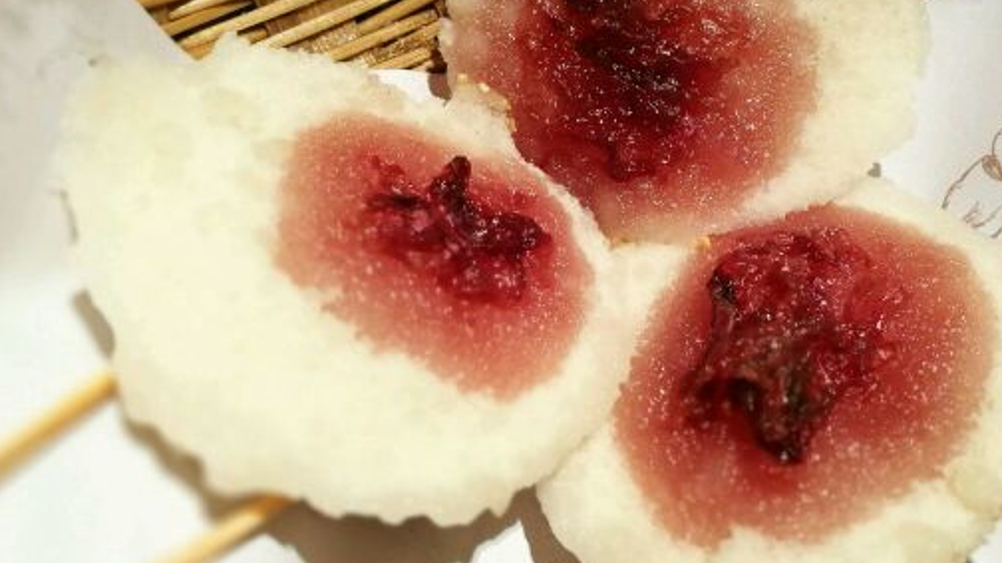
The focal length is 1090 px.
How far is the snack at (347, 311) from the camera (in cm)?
15.3
